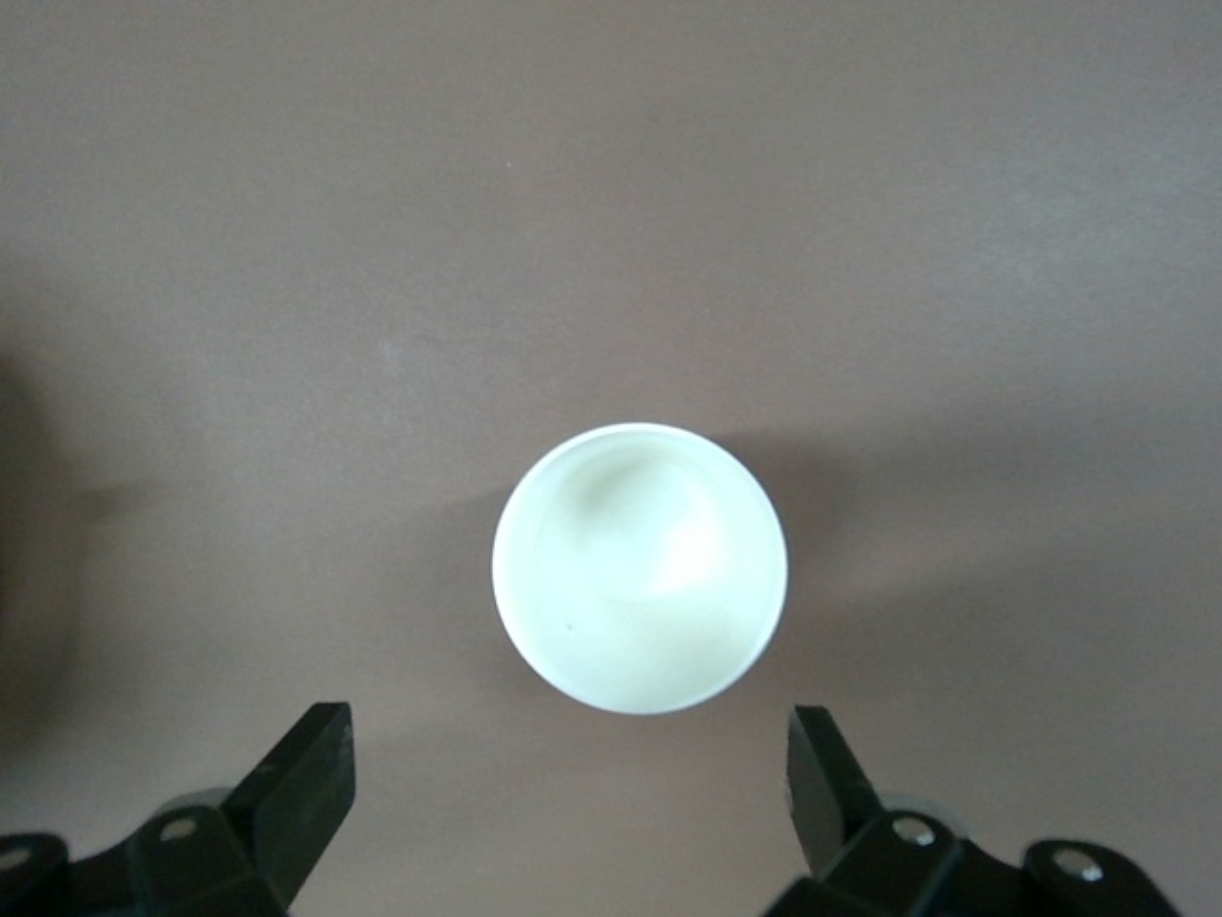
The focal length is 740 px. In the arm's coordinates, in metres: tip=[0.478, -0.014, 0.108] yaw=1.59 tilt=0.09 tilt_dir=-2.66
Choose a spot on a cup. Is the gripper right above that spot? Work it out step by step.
Cup: at (642, 568)
Going straight down, the gripper lands at: (582, 703)
Gap right in the image: about 0.015 m
Gap up in the image: about 0.023 m
Image right, in the arm's axes = (cos(yaw), sin(yaw)) = (cos(1.59), sin(1.59)) = (-0.019, 1.000)
Image up, in the arm's axes = (-sin(yaw), cos(yaw)) = (-1.000, -0.019)
Move = gap right * image right + gap up * image up = 0.015 * (-0.019, 1.000) + 0.023 * (-1.000, -0.019) = (-0.023, 0.015) m
Goal = tip + move = (0.478, -0.014) + (-0.023, 0.015) = (0.455, 0.001) m
Distance to move = sqrt((-0.023)^2 + 0.015^2) = 0.027 m
Lined up (within 0.02 m)? 0.027 >= 0.02, so no
